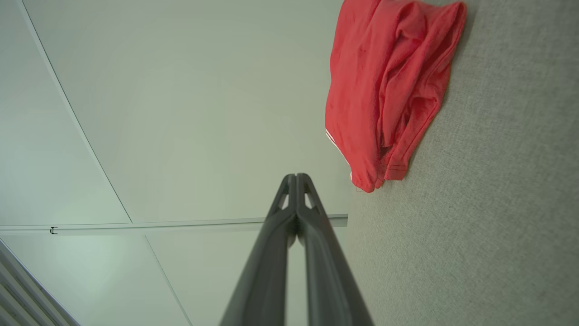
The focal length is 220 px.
Answer this for the image: point (375, 139) closer to the camera than point (466, 46)? Answer yes or no.
No.

Camera-wise, point (480, 214) or point (436, 188), which is closer? Use a full sentence.
In the depth comparison of point (480, 214) and point (436, 188), the closer one is point (480, 214).

Please report the distance between the lens and point (424, 136). No need to be exact. Use a full sentence.
Point (424, 136) is at a depth of 0.19 m.

Please report the distance between the lens and point (520, 216). No need to be exact. Use a full sentence.
Along the camera's viewing axis, point (520, 216) is 0.12 m out.

